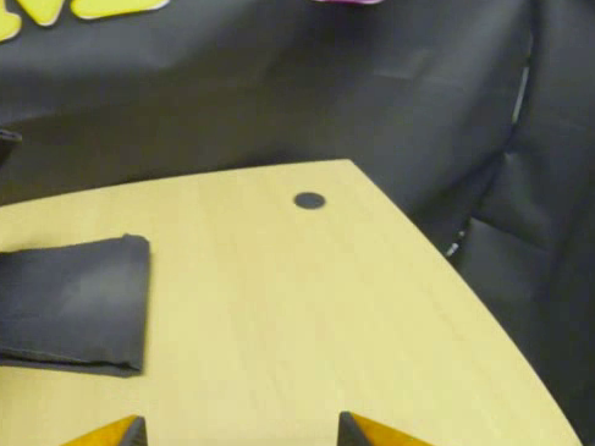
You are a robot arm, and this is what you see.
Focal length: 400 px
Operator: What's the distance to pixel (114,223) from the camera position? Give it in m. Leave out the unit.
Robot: 0.608
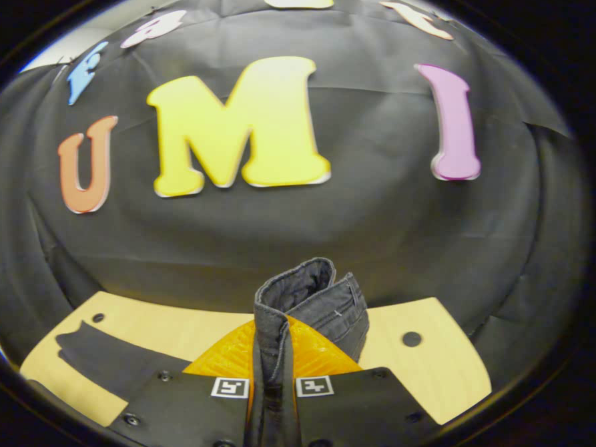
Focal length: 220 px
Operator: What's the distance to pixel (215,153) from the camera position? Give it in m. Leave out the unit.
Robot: 0.358
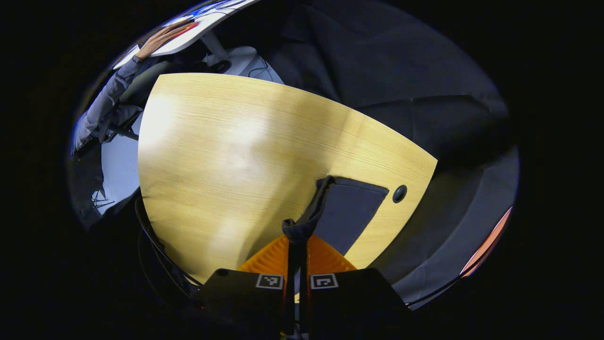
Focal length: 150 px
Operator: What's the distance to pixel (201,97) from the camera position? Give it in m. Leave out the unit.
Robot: 0.112
